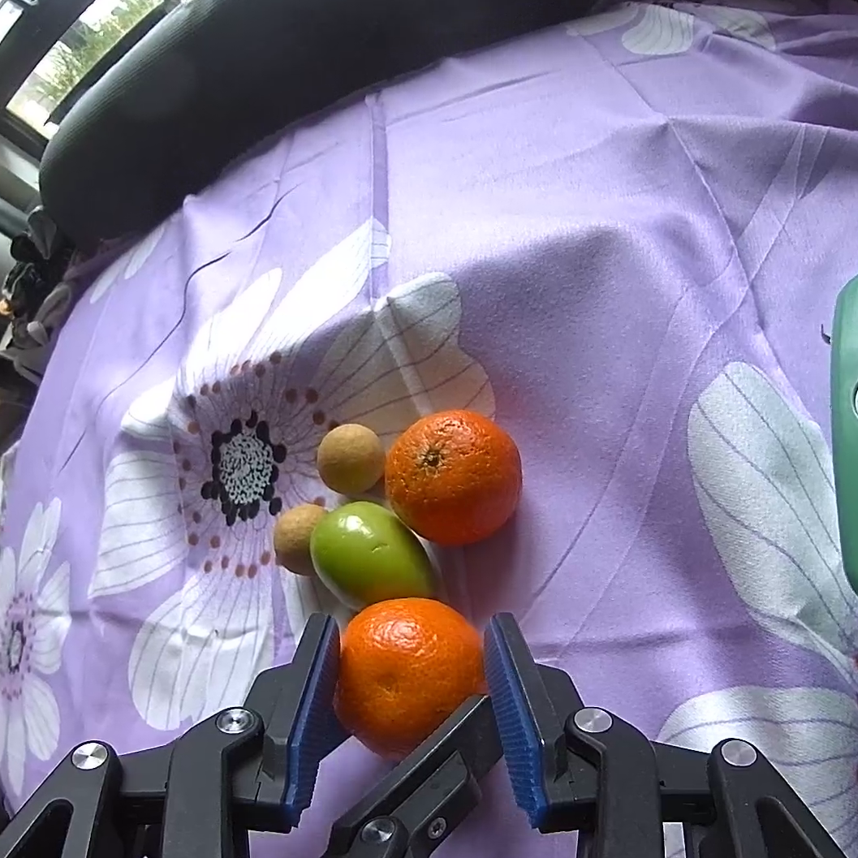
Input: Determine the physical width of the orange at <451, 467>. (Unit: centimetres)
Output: roughly 4.1 cm
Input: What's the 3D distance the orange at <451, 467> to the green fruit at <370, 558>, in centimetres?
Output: Around 3.8 cm, point to point.
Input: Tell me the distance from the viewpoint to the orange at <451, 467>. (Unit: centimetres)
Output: 14.4 cm from the camera.
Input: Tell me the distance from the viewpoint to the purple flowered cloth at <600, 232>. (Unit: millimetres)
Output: About 148 mm from the camera.
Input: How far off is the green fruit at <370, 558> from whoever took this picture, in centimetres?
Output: Somewhere near 15.4 cm.
